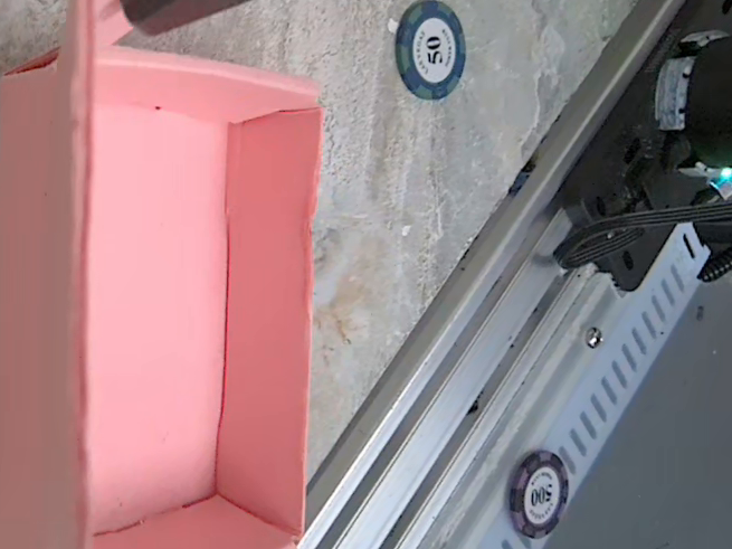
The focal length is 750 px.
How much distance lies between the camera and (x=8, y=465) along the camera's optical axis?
0.681ft

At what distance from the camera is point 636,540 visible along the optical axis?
503 mm

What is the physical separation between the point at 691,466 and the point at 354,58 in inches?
12.73

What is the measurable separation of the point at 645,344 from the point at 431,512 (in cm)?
16.7

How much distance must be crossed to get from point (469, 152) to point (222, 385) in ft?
0.55

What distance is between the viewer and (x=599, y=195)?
44.1 cm

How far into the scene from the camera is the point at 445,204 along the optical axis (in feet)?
1.25

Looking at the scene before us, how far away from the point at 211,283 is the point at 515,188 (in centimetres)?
19.7

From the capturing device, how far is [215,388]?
0.29m

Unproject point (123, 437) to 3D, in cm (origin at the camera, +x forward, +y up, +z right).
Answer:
(25.7, -5.5, -8.3)

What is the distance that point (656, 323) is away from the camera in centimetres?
49.7

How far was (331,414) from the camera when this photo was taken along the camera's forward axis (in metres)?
0.34

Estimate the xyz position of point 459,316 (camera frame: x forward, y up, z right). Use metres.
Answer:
(0.390, -0.018, 0.036)

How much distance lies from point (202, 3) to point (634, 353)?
15.95 inches

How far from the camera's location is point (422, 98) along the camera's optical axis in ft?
1.20

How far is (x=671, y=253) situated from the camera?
50.0cm

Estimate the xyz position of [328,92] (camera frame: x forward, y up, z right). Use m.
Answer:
(0.325, 0.070, -0.017)

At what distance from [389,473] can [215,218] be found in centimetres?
14.9
